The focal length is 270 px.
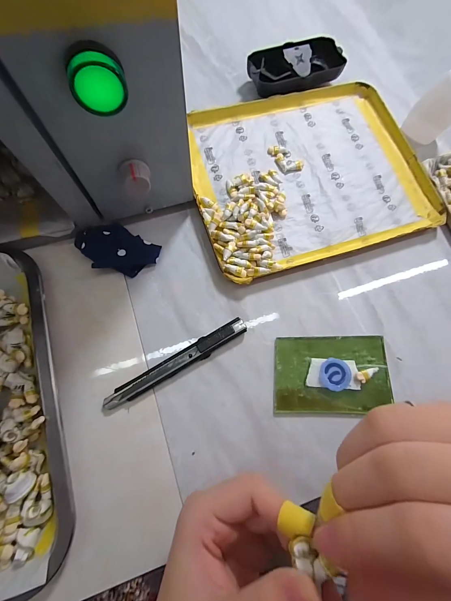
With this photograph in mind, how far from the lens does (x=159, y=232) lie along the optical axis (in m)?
0.270

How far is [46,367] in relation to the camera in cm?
21.4

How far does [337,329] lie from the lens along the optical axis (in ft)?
0.842

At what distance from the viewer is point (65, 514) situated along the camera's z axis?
0.190 meters

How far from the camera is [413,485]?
91 mm

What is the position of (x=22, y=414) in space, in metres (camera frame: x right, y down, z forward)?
(-0.155, 0.087, 0.205)

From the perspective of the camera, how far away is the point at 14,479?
18.7 centimetres

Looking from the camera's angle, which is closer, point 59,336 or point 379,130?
point 59,336

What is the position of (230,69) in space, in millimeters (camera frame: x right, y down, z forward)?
(7, -286, 333)

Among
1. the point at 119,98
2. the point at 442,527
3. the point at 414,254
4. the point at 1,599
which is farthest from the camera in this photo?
the point at 414,254

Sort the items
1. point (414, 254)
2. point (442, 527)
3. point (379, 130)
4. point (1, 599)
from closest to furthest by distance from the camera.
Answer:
point (442, 527) < point (1, 599) < point (414, 254) < point (379, 130)

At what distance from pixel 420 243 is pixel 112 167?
306 mm

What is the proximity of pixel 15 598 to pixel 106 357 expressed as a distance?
0.158m

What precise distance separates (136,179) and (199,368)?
0.525 feet

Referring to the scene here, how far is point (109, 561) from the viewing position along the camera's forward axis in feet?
0.695

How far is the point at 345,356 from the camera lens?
9.62 inches

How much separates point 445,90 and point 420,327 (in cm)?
24.0

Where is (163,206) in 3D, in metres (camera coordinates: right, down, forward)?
(-0.060, -0.092, 0.261)

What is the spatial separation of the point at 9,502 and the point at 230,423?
16.3cm

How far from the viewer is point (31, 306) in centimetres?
22.8

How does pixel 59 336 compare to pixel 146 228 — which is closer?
pixel 59 336

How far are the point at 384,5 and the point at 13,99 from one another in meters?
0.520

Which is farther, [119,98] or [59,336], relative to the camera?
[59,336]
